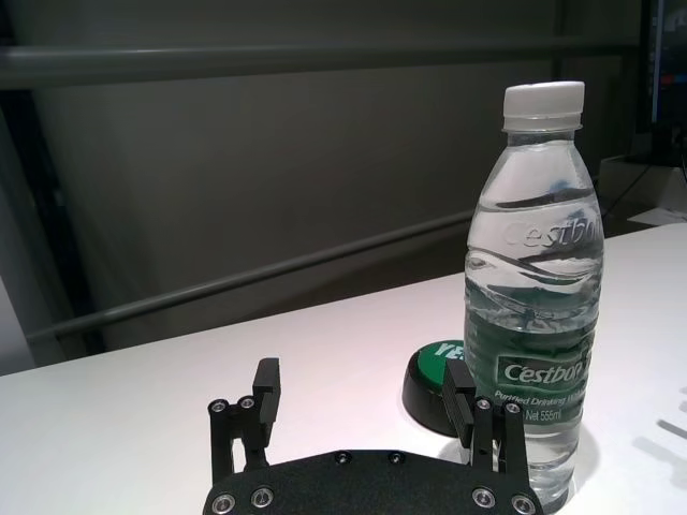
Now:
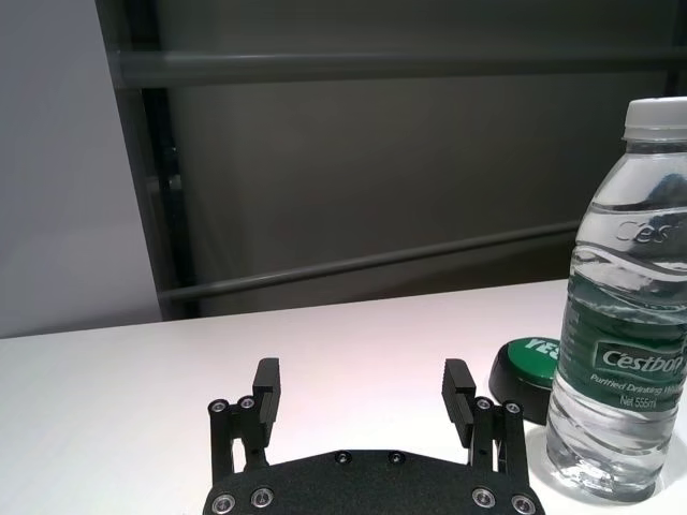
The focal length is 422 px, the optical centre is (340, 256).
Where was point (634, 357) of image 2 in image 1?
[536, 370]
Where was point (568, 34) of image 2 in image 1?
[462, 25]
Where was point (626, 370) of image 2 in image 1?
[528, 384]
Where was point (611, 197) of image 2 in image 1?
[497, 194]
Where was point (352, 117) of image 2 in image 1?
[253, 115]
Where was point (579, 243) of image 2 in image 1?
[470, 247]
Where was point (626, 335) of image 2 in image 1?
[524, 347]
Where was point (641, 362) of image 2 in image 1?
[542, 373]
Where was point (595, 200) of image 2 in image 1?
[482, 197]
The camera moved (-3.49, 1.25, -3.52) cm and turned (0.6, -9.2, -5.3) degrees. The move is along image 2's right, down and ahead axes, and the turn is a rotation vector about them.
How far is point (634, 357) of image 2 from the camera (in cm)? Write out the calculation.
Match in image 1: (536, 370)
Lens distortion: small
With the camera's turn undone = (536, 370) rotated by (-0.6, 9.2, 5.3) degrees = (613, 408)
Parallax in y = 408 − 357 = 51 px
Pixels from centre = 408 − 256 = 152 px
Depth = (focal length × move down − pixels from centre × move ahead) / parallax = (422 × 1.25 − 152 × (-3.52)) / 51 = (527.5 − (-535.04)) / 51 = 1062.54 / 51 = 20.8 cm
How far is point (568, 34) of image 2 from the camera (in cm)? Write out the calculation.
Match in image 1: (462, 25)
Lens distortion: small
With the camera's turn undone = (462, 25) rotated by (-0.6, 9.2, 5.3) degrees = (561, 32)
Parallax in x = 561 − 568 = -7 px, too small to triangulate
Estimated depth ≈ 94.6 cm
